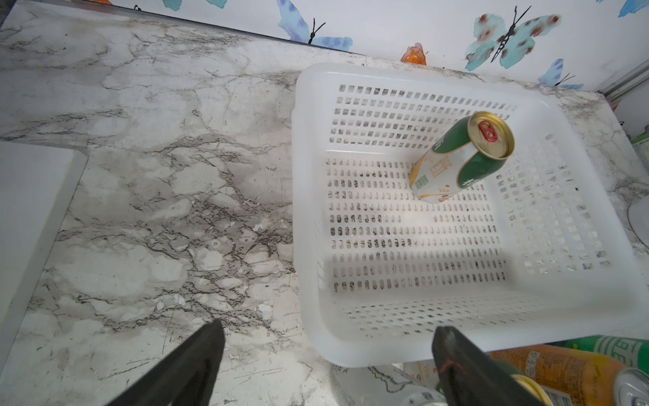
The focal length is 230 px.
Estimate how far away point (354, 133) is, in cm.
30.5
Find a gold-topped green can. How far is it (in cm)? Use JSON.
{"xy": [472, 151], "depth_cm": 22.7}
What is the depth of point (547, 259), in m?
0.281
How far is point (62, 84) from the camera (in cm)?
28.8
